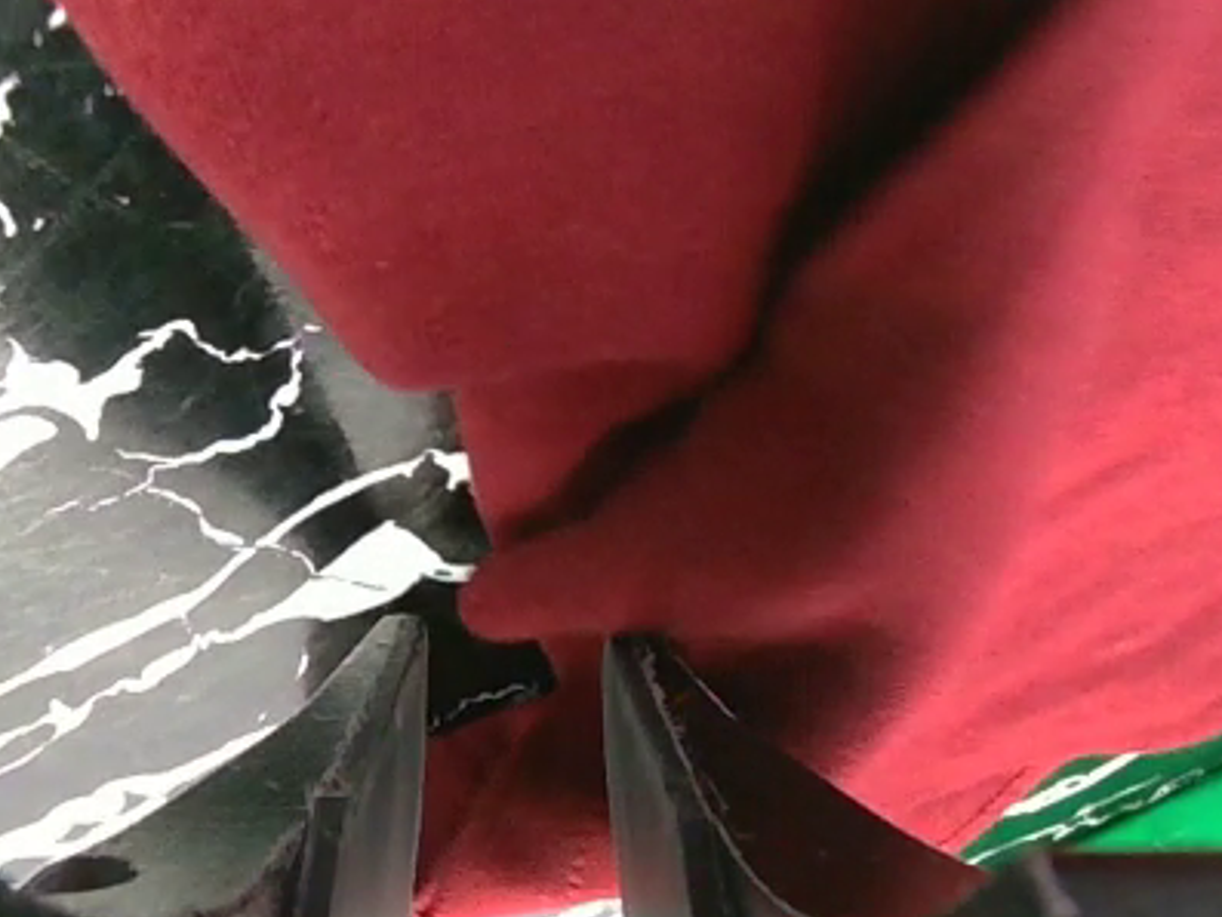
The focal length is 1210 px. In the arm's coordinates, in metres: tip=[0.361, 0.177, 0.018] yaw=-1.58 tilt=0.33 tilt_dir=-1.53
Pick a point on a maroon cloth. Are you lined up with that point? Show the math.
Maroon cloth: at (912, 176)
Going straight down, the gripper lands at: (509, 640)
Gap right in the picture ≈ 0.033 m
Gap up in the picture ≈ 0.066 m
Picture right, in the arm's axes = (cos(yaw), sin(yaw)) = (cos(-1.58), sin(-1.58)) = (-0.009, -1.000)
Picture up, in the arm's axes = (-sin(yaw), cos(yaw)) = (1.000, -0.009)
Move = gap right × picture right + gap up × picture up = 0.033 × (-0.009, -1.000) + 0.066 × (1.000, -0.009) = (0.066, -0.034) m
Goal = tip + move = (0.361, 0.177) + (0.066, -0.034) = (0.427, 0.143) m
Distance to move = √(0.066² + (-0.034)²) = 0.074 m
Lined up (within 0.02 m)? 0.074 ≥ 0.02, so no
